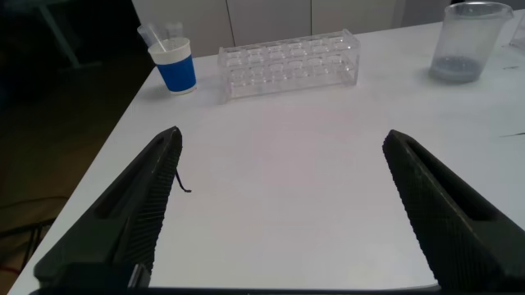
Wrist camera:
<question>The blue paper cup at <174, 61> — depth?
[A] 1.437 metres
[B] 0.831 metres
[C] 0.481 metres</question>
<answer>C</answer>
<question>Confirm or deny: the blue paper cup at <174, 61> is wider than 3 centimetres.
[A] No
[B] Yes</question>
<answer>B</answer>
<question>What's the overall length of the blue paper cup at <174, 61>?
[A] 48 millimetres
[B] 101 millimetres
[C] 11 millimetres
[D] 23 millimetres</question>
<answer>B</answer>
